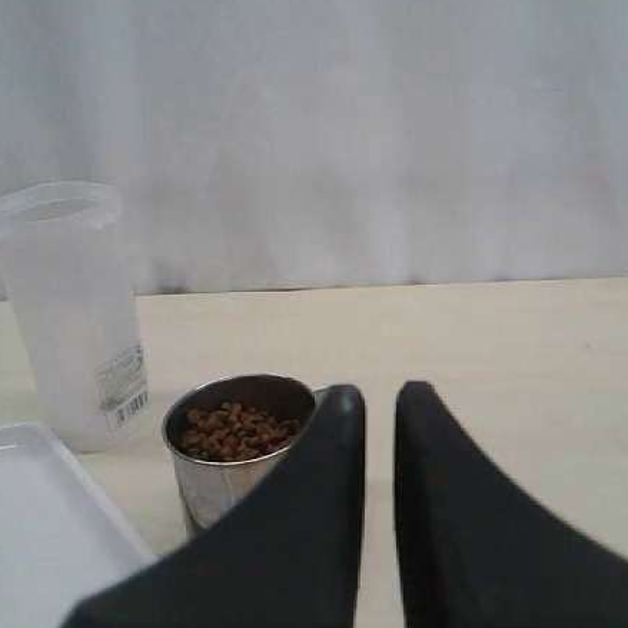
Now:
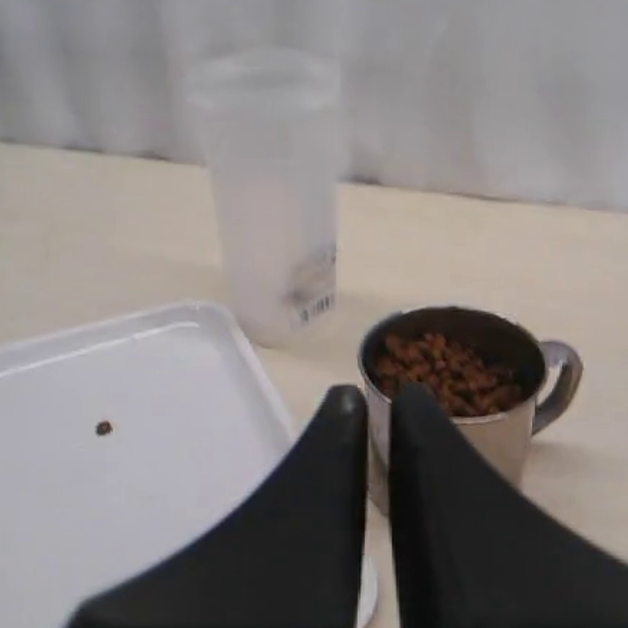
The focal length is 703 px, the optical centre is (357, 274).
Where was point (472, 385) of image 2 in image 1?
[265, 437]
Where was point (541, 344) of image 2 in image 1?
[314, 391]
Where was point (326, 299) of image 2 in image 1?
[140, 398]
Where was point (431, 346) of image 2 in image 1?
[228, 413]
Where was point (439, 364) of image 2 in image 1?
[236, 426]
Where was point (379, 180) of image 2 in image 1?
[186, 289]
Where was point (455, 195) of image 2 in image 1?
[254, 290]
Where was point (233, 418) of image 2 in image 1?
[60, 520]
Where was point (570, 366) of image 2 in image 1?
hidden
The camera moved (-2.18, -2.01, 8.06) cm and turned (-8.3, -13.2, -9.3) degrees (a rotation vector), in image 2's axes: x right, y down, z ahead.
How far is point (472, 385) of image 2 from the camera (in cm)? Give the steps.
In image 1: (265, 437)
Lens distortion: small
Without the rotation = (265, 437) rotated by (8.3, 13.2, 9.3) degrees = (411, 328)
Shift in x = 411 - 472 = -61 px
Pixels from centre = 411 - 357 = 54 px
Depth = (focal length * move right - pixels from centre * move ahead) / shift = (703 * (-2.18) - 54 * 8.06) / (-61) = (-1532.54 - 435.24) / (-61) = -1967.78 / (-61) = 32.3 cm
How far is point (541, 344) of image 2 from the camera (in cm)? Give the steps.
In image 1: (314, 391)
Lens distortion: small
Without the rotation = (314, 391) rotated by (8.3, 13.2, 9.3) degrees = (466, 294)
Shift in x = 466 - 541 = -75 px
Pixels from centre = 466 - 357 = 109 px
Depth = (focal length * move right - pixels from centre * move ahead) / shift = (703 * (-2.18) - 109 * 8.06) / (-75) = (-1532.54 - 878.54) / (-75) = -2411.08 / (-75) = 32.1 cm
